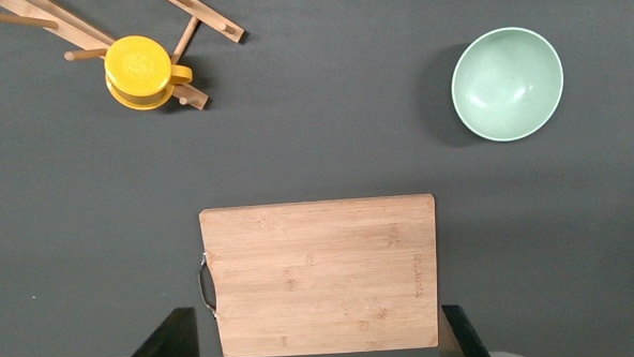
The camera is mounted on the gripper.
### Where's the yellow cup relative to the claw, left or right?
Left.

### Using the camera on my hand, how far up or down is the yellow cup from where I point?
Up: 0.146 m.

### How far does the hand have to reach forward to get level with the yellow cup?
0.301 m.

